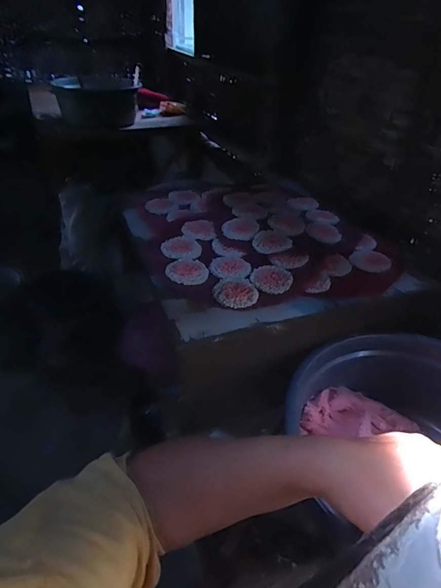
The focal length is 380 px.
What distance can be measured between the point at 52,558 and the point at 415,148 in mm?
1044

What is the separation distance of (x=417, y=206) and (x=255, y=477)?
3.053ft

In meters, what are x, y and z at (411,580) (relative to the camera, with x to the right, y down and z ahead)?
(0.087, 0.130, 0.171)

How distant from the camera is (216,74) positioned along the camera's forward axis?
6.383ft

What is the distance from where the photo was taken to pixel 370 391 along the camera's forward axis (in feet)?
2.429

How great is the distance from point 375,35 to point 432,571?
1.360 meters

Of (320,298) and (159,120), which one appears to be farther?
(159,120)

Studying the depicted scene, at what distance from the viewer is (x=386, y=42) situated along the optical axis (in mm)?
1134

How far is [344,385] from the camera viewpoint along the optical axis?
735mm

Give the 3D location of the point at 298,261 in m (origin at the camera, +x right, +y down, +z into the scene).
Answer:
(0.155, -0.065, 0.764)

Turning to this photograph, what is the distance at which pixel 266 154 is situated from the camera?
5.067 ft

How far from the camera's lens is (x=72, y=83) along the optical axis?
1.667m

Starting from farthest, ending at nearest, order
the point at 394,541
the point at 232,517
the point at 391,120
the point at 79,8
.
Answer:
the point at 79,8 → the point at 391,120 → the point at 232,517 → the point at 394,541

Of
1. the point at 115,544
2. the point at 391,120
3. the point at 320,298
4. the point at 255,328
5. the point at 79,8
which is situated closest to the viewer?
the point at 115,544

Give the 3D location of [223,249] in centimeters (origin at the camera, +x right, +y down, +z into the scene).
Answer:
(0.6, -9.3, 80.1)

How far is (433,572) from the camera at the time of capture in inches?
6.97

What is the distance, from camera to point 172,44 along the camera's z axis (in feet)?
7.136

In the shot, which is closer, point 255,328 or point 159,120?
point 255,328

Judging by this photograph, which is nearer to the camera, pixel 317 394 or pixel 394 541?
pixel 394 541

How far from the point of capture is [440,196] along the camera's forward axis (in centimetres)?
92.1

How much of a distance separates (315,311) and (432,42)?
95.6 cm

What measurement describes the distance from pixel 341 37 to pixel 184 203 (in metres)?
0.751

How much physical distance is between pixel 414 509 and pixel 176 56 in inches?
94.96
